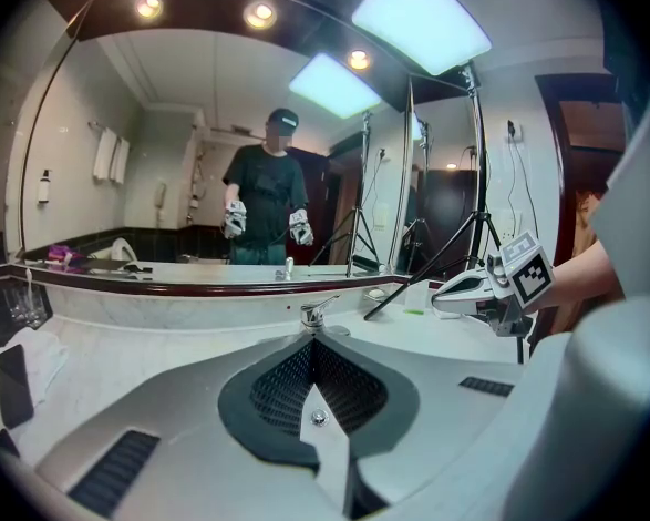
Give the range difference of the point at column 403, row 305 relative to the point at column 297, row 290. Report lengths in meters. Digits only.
0.219
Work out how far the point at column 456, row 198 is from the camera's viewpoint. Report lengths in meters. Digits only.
0.757
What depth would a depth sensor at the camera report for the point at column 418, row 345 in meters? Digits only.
0.447
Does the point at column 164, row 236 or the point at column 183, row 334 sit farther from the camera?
point at column 164, row 236
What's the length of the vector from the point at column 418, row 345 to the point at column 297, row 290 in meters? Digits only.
0.397
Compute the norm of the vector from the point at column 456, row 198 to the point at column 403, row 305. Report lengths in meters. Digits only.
0.650
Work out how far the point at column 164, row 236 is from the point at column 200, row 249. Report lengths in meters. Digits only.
0.522
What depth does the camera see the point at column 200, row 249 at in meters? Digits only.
1.669
